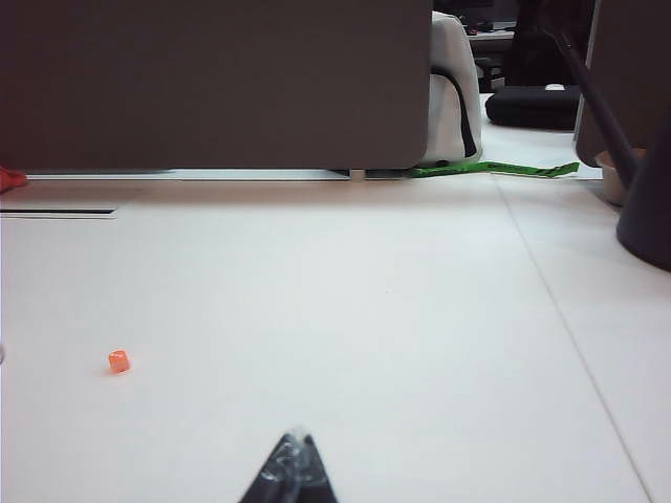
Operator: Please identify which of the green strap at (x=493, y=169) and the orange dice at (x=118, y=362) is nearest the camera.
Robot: The orange dice is the nearer one.
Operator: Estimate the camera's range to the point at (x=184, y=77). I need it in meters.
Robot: It's roughly 0.658 meters from the lens.
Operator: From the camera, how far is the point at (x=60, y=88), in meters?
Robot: Its depth is about 0.686 meters.
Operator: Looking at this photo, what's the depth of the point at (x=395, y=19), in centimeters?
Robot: Maybe 59.4 centimeters.
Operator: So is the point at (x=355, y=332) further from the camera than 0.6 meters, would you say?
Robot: nope
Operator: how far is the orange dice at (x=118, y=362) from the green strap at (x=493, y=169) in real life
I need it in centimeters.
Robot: The distance is about 57.6 centimeters.
